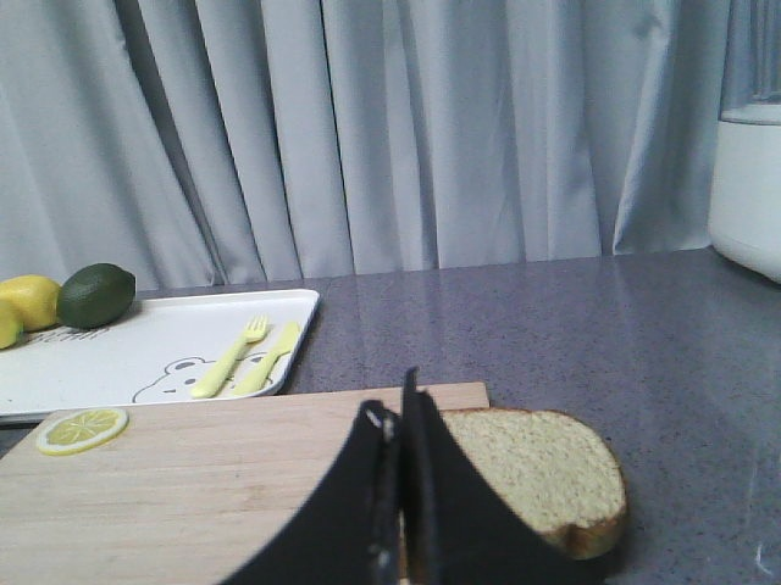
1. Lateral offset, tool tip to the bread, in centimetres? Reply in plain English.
It's 8.0 cm to the right.
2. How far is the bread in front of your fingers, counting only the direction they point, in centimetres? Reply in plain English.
16.9 cm or so.
